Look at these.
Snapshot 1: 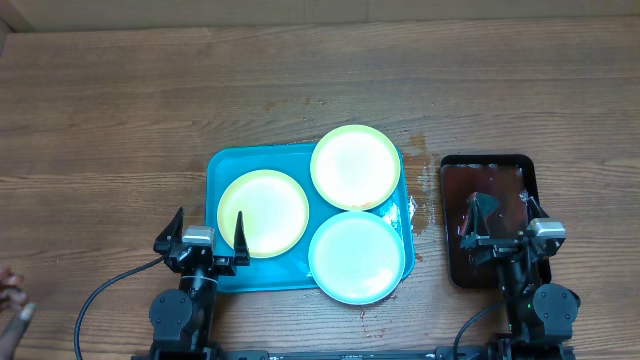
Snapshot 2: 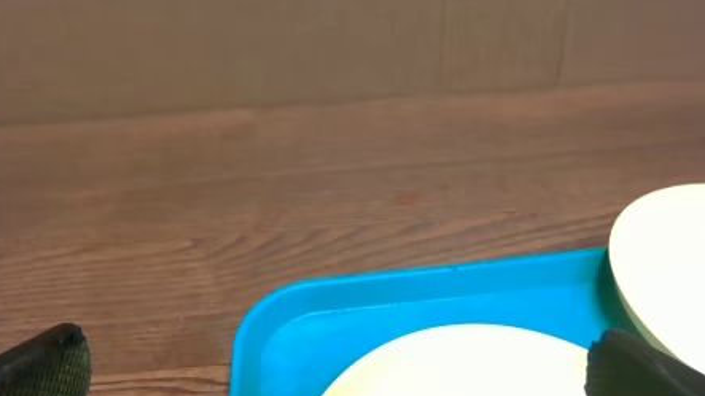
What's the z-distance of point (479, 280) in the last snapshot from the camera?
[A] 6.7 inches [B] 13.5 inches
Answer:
[B]
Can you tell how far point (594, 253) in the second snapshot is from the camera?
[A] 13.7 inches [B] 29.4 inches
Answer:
[A]
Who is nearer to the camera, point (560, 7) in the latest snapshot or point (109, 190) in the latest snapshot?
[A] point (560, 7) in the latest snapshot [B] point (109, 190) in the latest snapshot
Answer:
[B]
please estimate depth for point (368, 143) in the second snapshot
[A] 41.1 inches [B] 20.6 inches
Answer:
[B]
